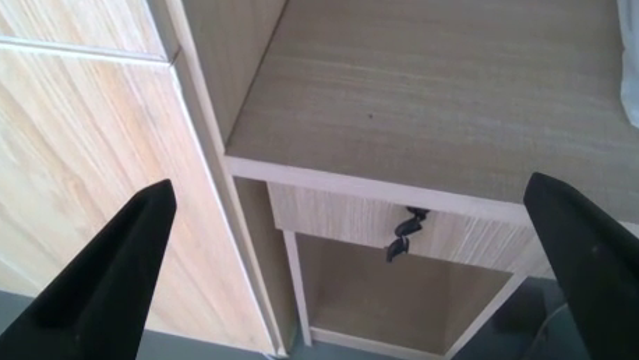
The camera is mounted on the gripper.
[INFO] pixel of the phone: Phone not visible
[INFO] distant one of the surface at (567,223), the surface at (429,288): The surface at (429,288)
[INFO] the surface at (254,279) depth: 57.3 cm
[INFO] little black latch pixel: (405,230)
